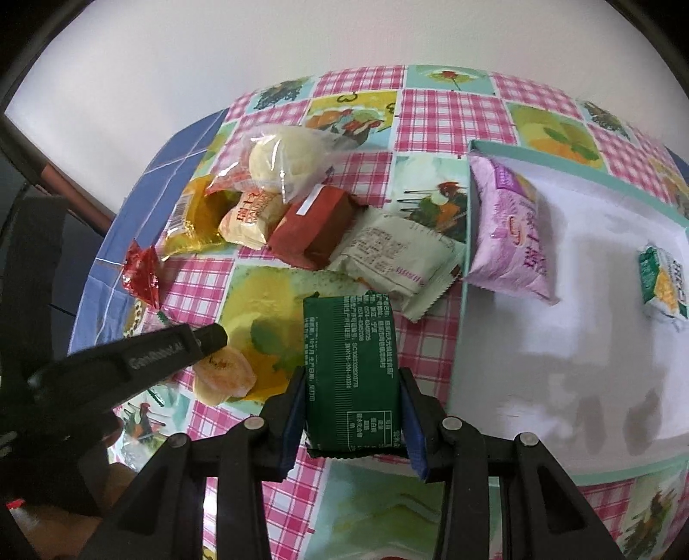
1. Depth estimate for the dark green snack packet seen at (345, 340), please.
10.9 cm
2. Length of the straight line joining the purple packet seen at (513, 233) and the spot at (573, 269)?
7.8 cm
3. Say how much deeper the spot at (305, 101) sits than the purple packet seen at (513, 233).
16.0 cm
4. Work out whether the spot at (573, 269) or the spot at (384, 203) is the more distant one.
the spot at (384, 203)
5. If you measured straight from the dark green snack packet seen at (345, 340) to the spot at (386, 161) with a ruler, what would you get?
18.2 cm
